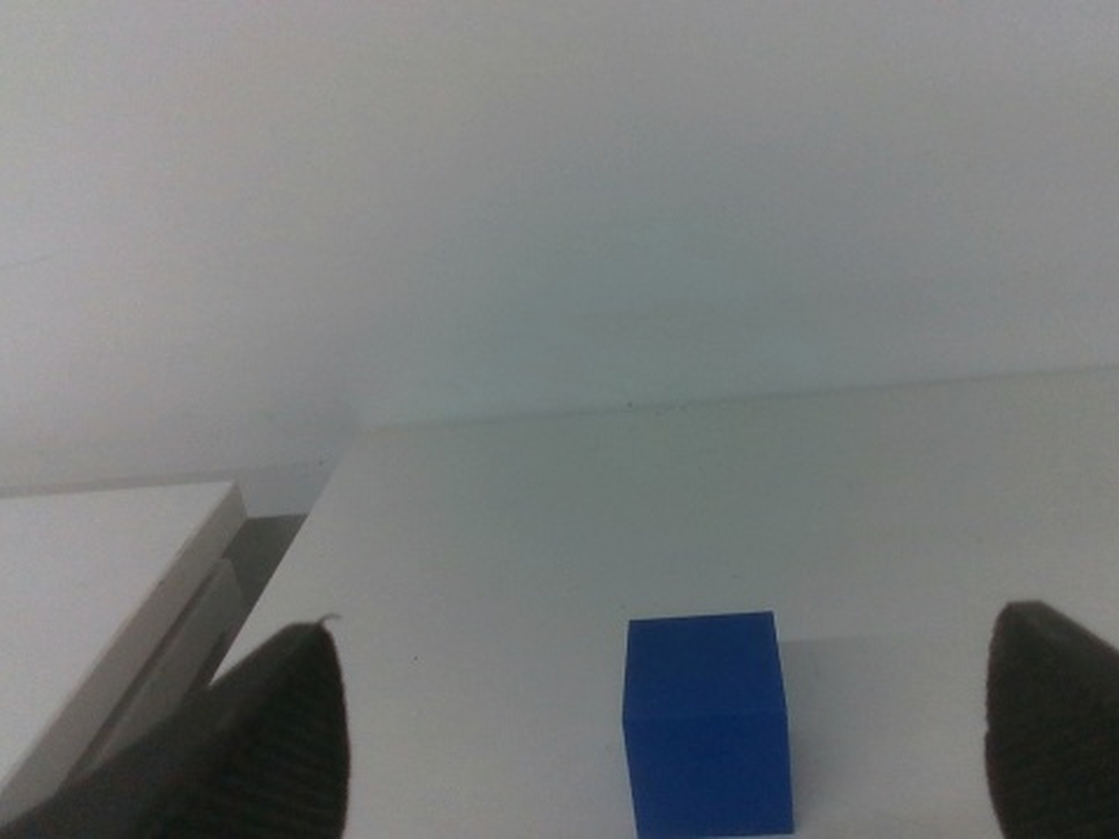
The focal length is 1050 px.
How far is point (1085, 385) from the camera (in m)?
0.60
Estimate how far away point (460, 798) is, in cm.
36.4
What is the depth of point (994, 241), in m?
0.58
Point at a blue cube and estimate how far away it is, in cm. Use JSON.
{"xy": [702, 698], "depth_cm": 31.5}
